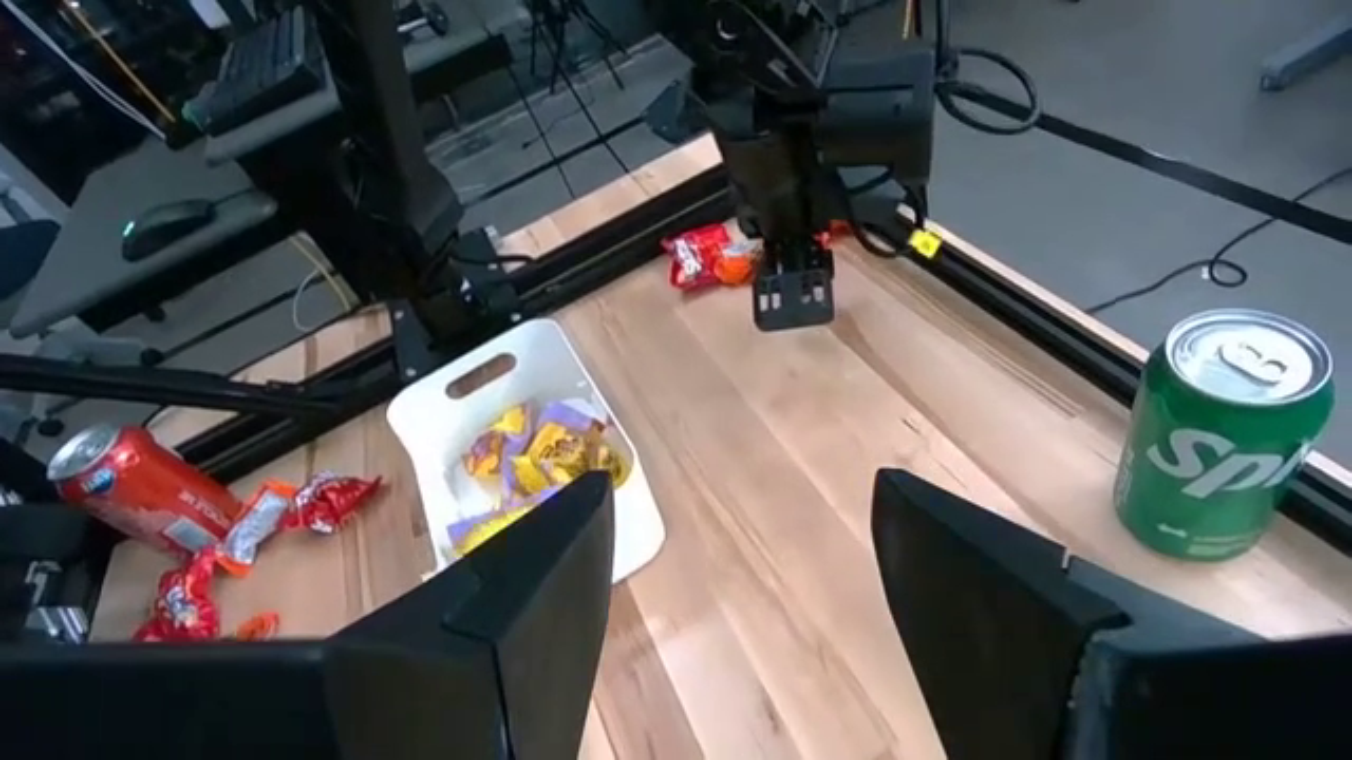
(1) Along its longest axis, how long is the green can?
Solution: Best guess, 0.127 metres.
(2) What's the distance from my viewpoint to the green can?
Solution: Looks like 0.270 metres.
